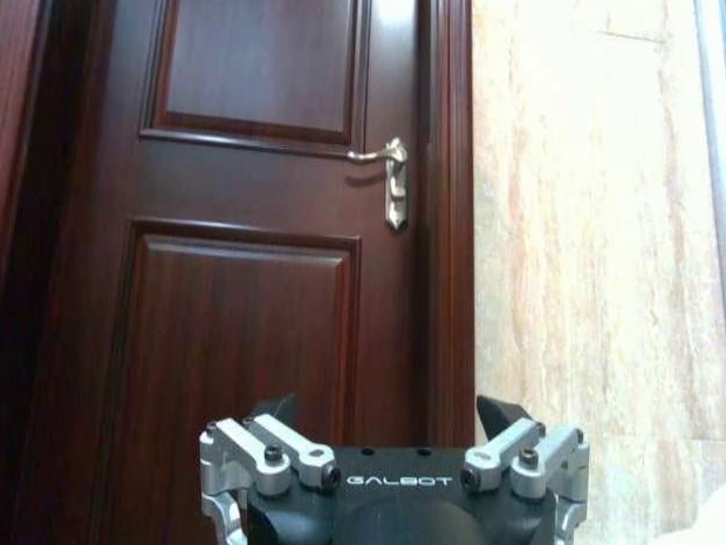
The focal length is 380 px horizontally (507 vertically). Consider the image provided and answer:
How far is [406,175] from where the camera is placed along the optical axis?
2.633ft

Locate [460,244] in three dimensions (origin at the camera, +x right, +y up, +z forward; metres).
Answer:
(0.172, 0.037, 0.674)

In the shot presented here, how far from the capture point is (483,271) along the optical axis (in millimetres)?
689

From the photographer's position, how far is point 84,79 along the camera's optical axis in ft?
2.48

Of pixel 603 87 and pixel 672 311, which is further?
pixel 603 87

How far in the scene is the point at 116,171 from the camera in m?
0.74

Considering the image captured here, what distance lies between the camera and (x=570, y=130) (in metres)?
0.75

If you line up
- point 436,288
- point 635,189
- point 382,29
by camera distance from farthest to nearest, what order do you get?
1. point 382,29
2. point 635,189
3. point 436,288

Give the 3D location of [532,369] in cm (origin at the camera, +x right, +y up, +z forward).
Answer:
(29.9, -12.9, 67.0)

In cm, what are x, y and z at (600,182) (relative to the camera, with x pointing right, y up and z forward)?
(45.9, 13.1, 73.5)

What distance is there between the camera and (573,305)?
2.272 ft

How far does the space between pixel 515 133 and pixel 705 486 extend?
1.886 feet

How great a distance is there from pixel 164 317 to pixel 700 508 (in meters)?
0.98

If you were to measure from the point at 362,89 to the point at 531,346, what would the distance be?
1.700ft

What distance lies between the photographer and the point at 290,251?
29.87 inches

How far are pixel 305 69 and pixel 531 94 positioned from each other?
464 millimetres

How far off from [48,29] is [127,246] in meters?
0.29

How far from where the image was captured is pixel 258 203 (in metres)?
0.76

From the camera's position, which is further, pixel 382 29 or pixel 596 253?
pixel 382 29

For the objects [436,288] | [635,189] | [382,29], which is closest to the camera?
[436,288]

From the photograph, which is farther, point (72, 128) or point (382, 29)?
point (382, 29)

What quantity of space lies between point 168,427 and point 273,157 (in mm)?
429

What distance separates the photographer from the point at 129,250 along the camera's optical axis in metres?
0.72
